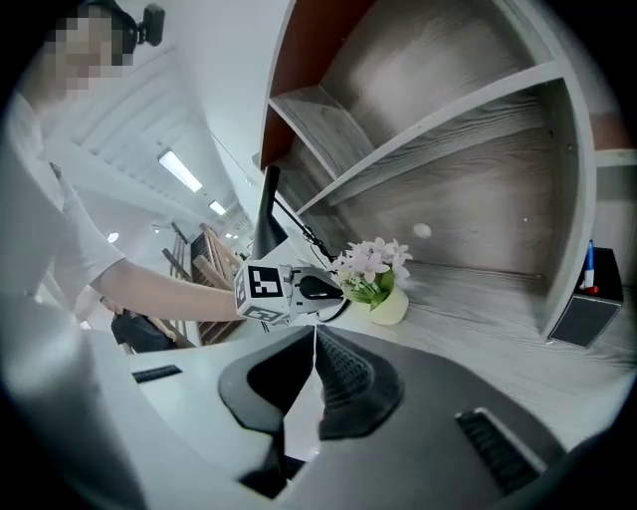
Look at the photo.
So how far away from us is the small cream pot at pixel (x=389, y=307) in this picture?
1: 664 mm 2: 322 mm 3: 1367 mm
2
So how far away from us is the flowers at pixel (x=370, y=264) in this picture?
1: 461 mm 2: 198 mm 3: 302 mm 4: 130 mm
3
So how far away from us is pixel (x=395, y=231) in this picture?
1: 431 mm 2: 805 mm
1
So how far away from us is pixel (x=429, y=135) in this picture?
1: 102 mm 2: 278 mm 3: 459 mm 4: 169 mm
4
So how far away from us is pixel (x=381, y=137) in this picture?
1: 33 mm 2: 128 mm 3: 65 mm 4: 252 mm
4
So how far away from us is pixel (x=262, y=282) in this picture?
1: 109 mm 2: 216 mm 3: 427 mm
2
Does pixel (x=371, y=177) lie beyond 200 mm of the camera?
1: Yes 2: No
1
